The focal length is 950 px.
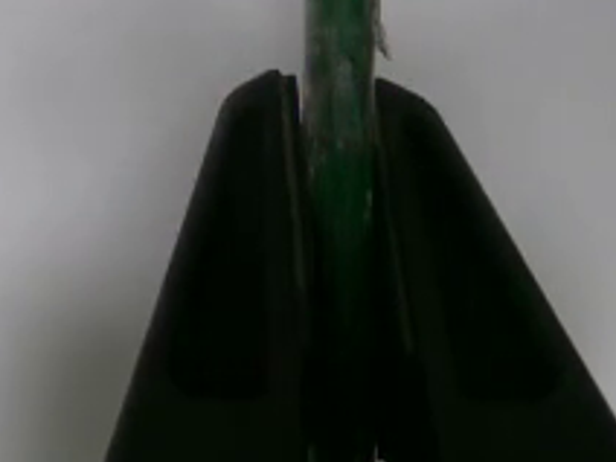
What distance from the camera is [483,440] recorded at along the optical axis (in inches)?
3.12

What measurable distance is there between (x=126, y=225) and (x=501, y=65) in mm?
86

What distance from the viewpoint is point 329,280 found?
10.2 cm

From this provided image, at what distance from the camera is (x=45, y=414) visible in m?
0.190

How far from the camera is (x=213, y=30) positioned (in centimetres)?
18.9

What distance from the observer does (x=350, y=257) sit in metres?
0.102

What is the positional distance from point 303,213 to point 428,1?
0.112m

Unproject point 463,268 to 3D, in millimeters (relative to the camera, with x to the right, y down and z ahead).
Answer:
(15, 3, 95)

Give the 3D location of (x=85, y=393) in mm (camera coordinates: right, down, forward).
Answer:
(-45, 32, 191)

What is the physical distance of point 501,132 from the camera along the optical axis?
0.677ft

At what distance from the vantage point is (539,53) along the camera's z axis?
0.679 feet

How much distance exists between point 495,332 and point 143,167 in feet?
0.373

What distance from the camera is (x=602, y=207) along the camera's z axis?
0.214 m

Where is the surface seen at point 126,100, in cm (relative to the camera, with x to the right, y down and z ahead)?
(-3.7, -2.6, 18.7)

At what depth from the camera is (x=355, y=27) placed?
0.342ft
